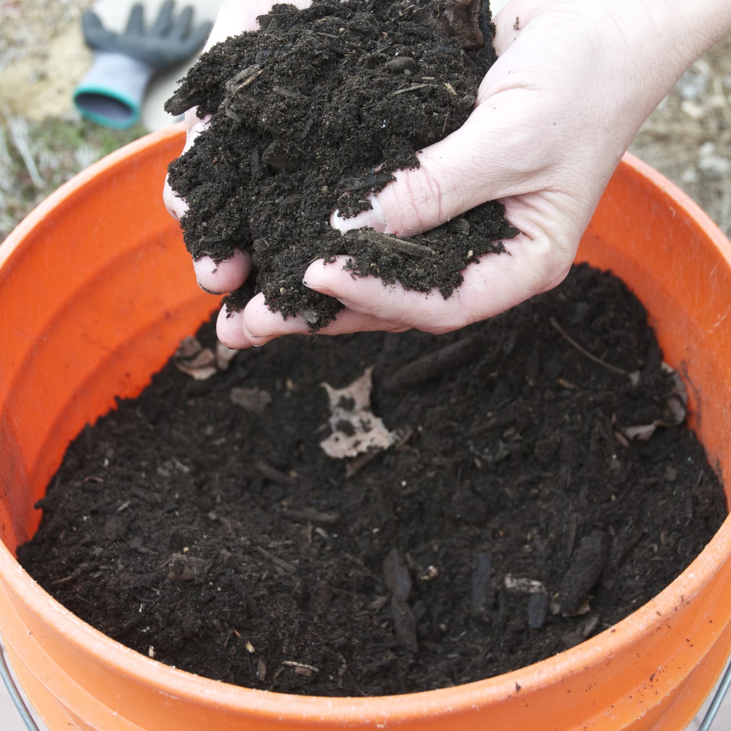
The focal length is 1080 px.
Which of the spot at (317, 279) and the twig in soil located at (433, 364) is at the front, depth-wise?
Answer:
the spot at (317, 279)
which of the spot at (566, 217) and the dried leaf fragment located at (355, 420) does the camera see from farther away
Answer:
the dried leaf fragment located at (355, 420)
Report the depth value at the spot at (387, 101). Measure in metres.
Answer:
0.358 m
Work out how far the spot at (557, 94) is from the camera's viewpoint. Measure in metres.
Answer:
0.354 m
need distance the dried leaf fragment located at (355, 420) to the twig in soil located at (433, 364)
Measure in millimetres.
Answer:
42 mm
